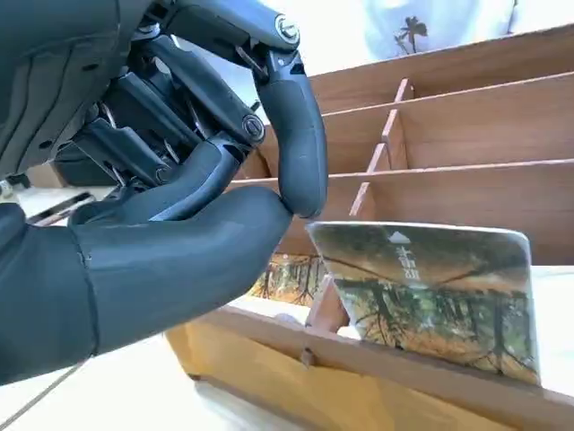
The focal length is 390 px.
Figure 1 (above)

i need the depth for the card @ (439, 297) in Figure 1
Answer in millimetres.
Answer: 106 mm.
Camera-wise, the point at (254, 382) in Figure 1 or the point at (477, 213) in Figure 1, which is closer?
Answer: The point at (477, 213) in Figure 1.
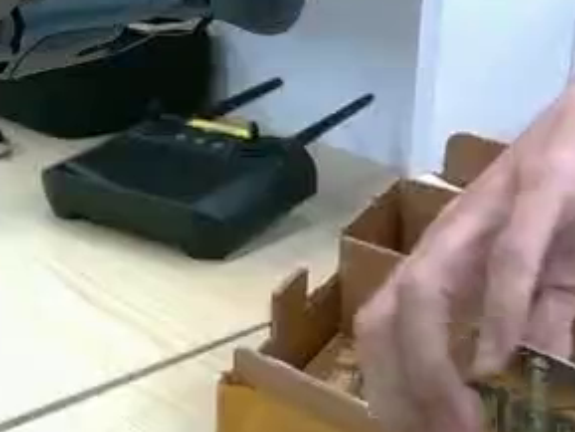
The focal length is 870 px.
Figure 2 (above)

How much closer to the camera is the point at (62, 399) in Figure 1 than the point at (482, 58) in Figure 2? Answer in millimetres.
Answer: 375 mm.
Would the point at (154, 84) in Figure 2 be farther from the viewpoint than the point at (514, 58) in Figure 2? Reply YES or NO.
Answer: YES.
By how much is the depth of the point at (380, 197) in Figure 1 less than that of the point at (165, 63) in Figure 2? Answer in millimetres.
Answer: 771 mm.
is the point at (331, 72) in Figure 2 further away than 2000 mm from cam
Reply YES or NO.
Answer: NO.
